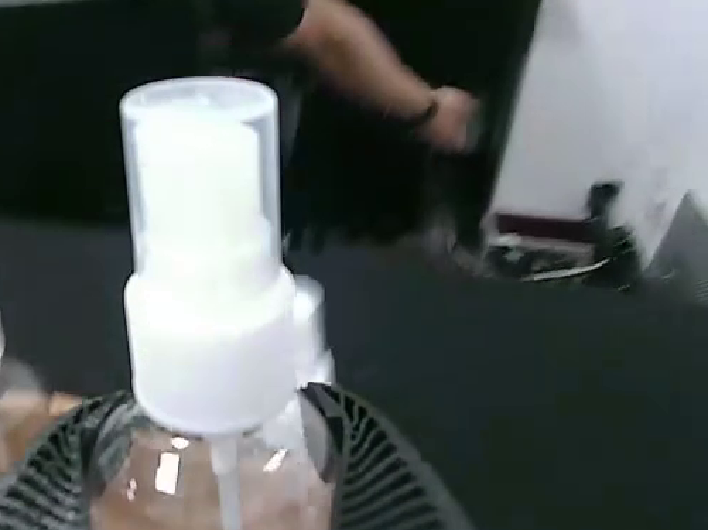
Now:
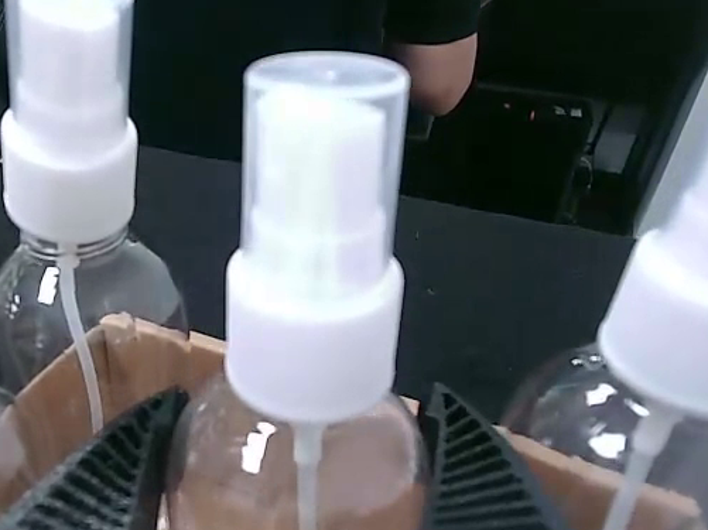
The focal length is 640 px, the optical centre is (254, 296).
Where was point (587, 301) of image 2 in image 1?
[357, 312]
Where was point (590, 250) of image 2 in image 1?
[362, 271]
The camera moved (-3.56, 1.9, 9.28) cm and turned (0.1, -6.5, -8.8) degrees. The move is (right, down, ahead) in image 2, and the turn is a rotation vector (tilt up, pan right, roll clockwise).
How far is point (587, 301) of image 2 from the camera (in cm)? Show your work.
In image 1: (357, 312)
Lens distortion: small
With the camera's turn undone = (357, 312) rotated by (-0.1, 6.5, 8.8) degrees = (429, 335)
Disparity in x = 429 - 587 = -158 px
Pixels from centre = 429 - 254 = 175 px
Depth = (focal length * move right - pixels from centre * move ahead) / disparity = (640 * (-3.56) - 175 * 9.28) / (-158) = (-2278.4 - 1624) / (-158) = -3902.4 / (-158) = 24.7 cm
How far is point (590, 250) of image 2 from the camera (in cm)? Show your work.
In image 1: (362, 271)
Lens distortion: small
With the camera's turn undone = (362, 271) rotated by (-0.1, 6.5, 8.8) degrees = (441, 294)
Disparity in x = 441 - 590 = -149 px
Pixels from centre = 441 - 254 = 187 px
Depth = (focal length * move right - pixels from centre * move ahead) / disparity = (640 * (-3.56) - 187 * 9.28) / (-149) = (-2278.4 - 1735.36) / (-149) = -4013.76 / (-149) = 26.9 cm
